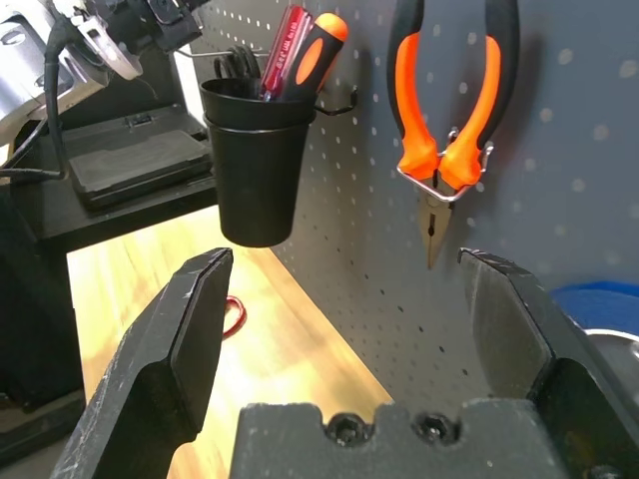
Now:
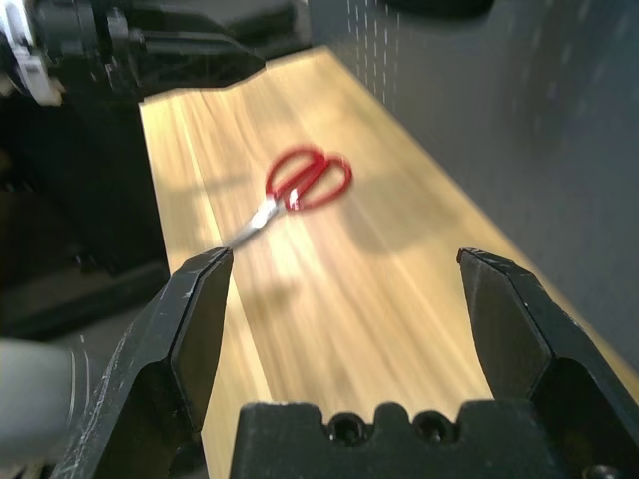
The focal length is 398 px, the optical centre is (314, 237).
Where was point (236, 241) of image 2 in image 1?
hidden
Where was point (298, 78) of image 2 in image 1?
[206, 227]
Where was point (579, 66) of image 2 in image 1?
[360, 253]
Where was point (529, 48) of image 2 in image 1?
[338, 236]
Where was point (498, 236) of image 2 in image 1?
[352, 353]
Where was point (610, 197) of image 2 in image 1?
[393, 331]
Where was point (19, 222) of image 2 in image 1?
out of view
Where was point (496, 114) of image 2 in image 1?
[333, 271]
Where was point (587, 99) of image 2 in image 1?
[368, 272]
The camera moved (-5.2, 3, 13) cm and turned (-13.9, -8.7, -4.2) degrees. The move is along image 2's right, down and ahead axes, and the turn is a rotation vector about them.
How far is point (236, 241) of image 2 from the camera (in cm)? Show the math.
Match in image 1: hidden, so can't triangulate
Depth by eye ≈ 37.6 cm
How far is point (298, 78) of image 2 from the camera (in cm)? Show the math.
Match in image 1: (206, 227)
Lens distortion: small
Corrected for the turn = (206, 227) rotated by (13.9, 8.7, 4.2) degrees = (271, 124)
Shift in y = 124 - 78 = 46 px
Pixels from centre = 124 - 237 = -113 px
Depth = (focal length · move down - pixels from centre · move ahead) / shift = (398 · 3 - (-113) · 13) / 46 = (1194 - (-1469)) / 46 = 2663 / 46 = 57.9 cm
